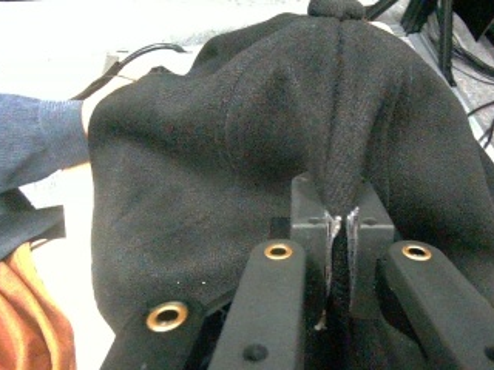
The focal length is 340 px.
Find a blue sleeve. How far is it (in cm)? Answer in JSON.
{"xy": [28, 142], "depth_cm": 40.2}
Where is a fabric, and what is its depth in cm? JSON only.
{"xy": [20, 339], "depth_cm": 38.3}
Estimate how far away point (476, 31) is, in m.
1.47
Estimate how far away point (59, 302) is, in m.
0.42
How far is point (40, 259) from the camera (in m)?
0.45
